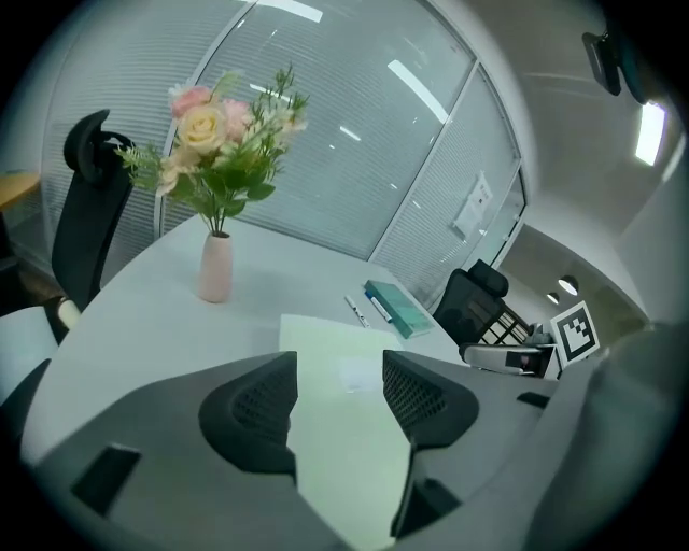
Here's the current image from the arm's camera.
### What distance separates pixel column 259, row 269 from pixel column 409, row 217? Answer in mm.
884 mm

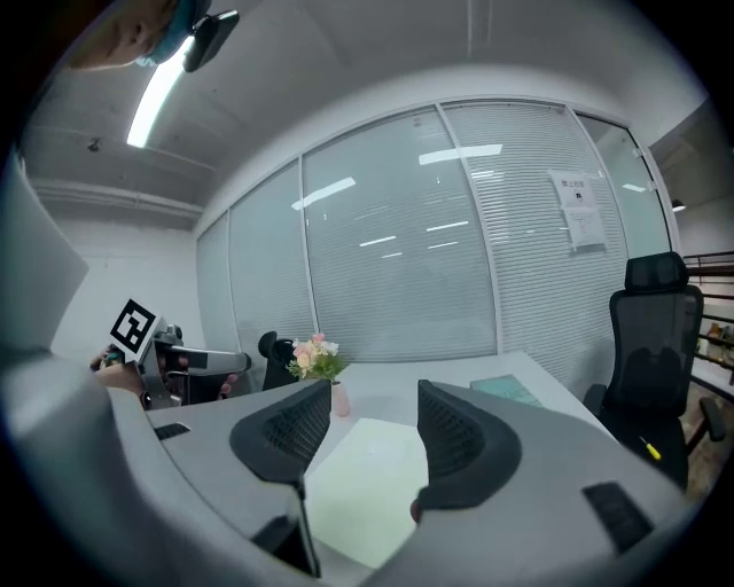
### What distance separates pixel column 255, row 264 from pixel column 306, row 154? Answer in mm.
1093 mm

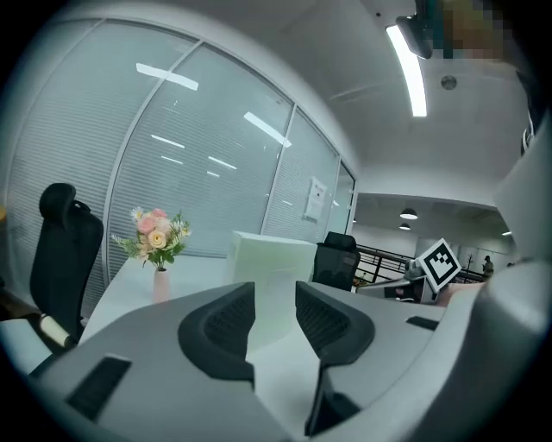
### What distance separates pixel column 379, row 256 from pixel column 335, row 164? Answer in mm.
2057 mm

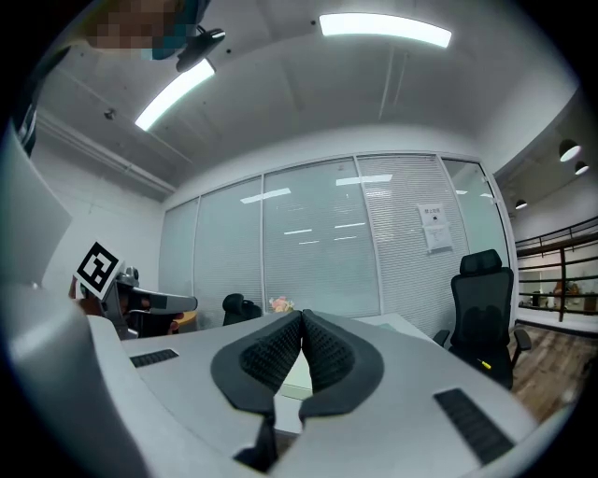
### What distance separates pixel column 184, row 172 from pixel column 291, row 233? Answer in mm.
2810 mm

